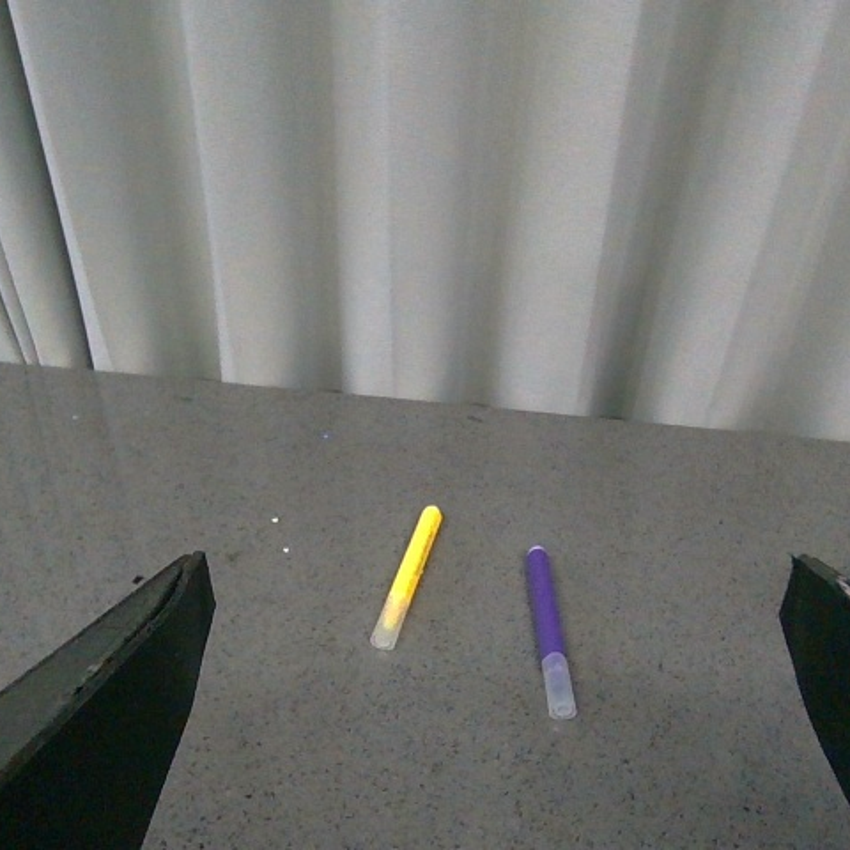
Find: distance between gripper tips and the purple pen. Answer in cm. Roughly is fine. Digits only.
38

